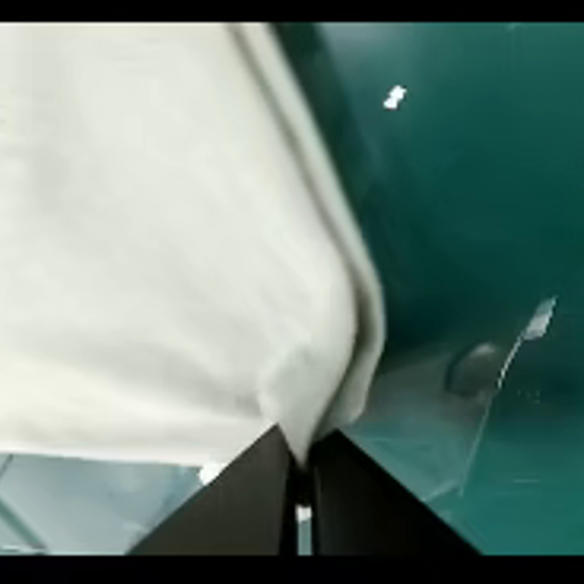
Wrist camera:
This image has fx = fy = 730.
distance camera to pixel (363, 471): 13.1 cm
distance camera to pixel (265, 525): 11.3 cm
distance camera to pixel (261, 534): 11.0 cm
distance camera to pixel (182, 512): 11.5 cm
distance camera to pixel (338, 522): 11.4 cm
distance camera to pixel (331, 493): 12.4 cm
distance camera to pixel (385, 506): 11.6 cm
